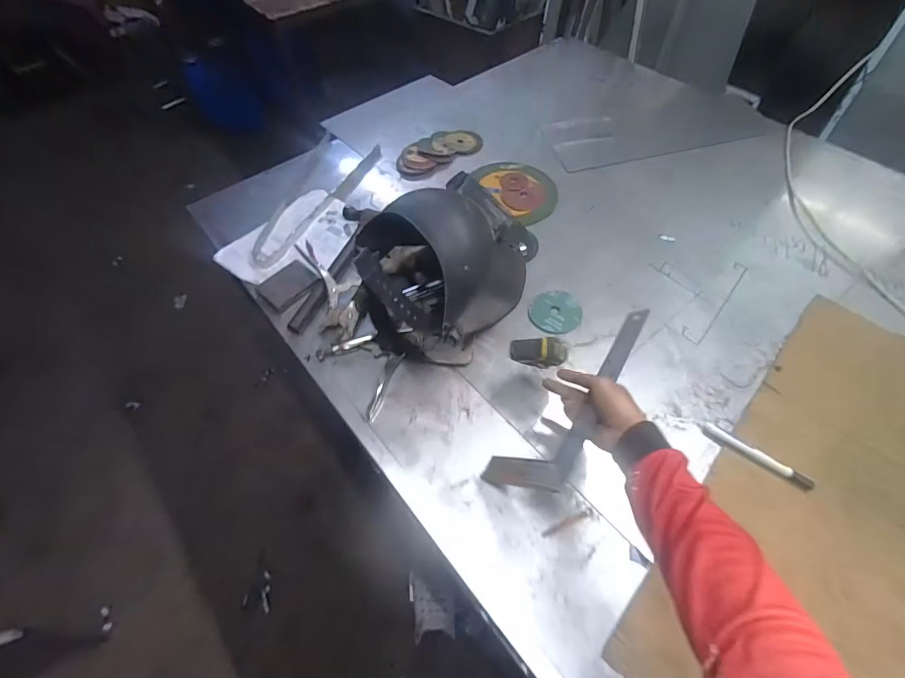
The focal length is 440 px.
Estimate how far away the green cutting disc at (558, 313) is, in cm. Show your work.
Endpoints: (527, 313), (582, 313)
True span ≈ 9.9 cm
Span in pixels = 582 − 527 = 55 px
Depth = focal length × true span / span in pixels = 440 × 9.9 / 55 = 79.2 cm
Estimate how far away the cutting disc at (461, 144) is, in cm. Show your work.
Endpoints: (444, 141), (482, 141)
True span ≈ 9.2 cm
Span in pixels = 482 − 444 = 38 px
Depth = focal length × true span / span in pixels = 440 × 9.2 / 38 = 106.5 cm
